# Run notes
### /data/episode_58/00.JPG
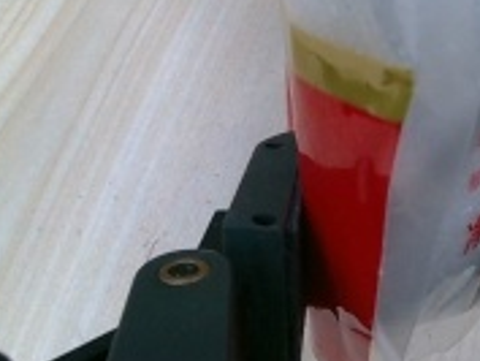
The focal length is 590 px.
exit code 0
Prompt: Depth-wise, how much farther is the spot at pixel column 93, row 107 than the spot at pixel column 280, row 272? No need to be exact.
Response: About 145 millimetres

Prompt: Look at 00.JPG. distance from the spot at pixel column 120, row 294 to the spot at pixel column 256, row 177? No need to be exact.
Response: About 112 millimetres

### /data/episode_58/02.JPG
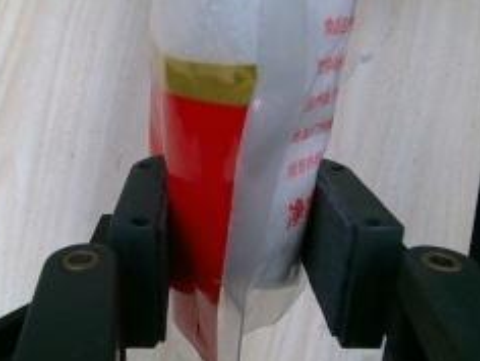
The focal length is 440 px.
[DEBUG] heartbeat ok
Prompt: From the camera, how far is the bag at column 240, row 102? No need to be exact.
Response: About 72 millimetres

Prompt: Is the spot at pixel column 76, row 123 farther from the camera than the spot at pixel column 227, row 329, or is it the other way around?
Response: The spot at pixel column 76, row 123

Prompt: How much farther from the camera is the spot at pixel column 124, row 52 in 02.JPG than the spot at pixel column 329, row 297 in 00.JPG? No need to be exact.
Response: 146 millimetres

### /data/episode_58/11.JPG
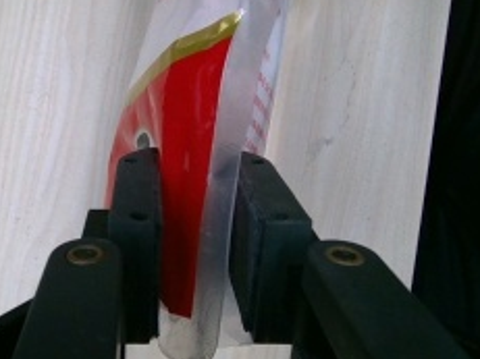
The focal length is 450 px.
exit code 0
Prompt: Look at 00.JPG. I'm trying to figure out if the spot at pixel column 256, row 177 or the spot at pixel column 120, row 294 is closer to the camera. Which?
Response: The spot at pixel column 256, row 177

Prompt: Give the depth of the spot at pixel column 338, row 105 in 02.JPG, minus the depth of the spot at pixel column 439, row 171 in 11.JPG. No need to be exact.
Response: -207 millimetres

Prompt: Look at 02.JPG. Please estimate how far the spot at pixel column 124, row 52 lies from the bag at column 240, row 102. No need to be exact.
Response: About 185 millimetres

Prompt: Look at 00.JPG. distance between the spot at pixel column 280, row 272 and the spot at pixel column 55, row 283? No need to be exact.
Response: About 135 millimetres

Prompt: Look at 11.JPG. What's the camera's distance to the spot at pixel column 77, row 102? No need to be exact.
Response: About 323 millimetres

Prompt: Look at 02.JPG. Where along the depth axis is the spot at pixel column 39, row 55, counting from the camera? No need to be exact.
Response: About 235 millimetres

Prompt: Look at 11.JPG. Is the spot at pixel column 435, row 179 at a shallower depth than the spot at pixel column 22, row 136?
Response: Nope

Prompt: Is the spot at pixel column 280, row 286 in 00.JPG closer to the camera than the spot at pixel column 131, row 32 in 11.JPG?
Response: Yep

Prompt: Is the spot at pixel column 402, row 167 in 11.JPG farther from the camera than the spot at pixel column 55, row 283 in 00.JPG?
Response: Yep

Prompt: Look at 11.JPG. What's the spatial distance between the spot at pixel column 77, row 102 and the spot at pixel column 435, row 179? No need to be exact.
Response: About 322 millimetres

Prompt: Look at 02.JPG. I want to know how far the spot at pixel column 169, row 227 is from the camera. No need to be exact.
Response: About 91 millimetres

